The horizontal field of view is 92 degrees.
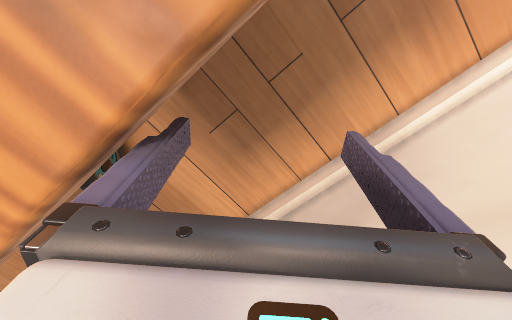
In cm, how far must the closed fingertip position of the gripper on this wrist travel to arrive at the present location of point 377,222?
58.4

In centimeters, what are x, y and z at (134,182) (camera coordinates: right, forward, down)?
(-5.6, 11.4, 1.0)

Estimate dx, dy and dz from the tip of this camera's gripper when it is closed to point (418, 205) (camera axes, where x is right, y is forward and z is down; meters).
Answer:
(0.066, -0.094, 0.040)

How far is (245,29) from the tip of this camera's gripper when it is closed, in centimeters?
67.0

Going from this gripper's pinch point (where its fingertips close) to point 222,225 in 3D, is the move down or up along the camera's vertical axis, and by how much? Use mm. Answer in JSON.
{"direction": "down", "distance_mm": 39}

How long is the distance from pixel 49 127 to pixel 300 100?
2.630 feet

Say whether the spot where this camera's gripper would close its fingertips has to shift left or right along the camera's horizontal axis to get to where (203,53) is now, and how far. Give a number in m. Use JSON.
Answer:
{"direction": "left", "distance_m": 0.032}

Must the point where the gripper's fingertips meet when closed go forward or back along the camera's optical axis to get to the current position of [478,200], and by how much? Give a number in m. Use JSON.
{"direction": "forward", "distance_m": 0.322}

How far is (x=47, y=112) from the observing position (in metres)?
0.109

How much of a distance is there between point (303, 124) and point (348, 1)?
388mm

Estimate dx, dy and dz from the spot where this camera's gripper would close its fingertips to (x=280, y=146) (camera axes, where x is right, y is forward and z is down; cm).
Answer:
(8.3, 72.2, -3.2)

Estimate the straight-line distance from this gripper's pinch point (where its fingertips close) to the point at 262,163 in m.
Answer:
0.757

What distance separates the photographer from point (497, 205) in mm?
498

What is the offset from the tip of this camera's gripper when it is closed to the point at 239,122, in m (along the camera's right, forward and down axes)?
(-0.069, 0.683, -0.117)

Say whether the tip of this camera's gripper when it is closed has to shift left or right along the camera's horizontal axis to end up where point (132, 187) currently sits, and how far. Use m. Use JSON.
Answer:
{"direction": "left", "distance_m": 0.065}

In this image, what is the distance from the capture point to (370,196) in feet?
0.507

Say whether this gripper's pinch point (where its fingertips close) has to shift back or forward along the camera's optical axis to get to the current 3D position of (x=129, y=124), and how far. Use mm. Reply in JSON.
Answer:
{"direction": "back", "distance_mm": 92}

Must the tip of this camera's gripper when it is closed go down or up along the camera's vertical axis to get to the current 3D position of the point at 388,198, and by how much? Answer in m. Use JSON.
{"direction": "down", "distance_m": 0.040}

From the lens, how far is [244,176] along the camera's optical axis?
99.1cm

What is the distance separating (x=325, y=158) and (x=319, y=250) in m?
0.914
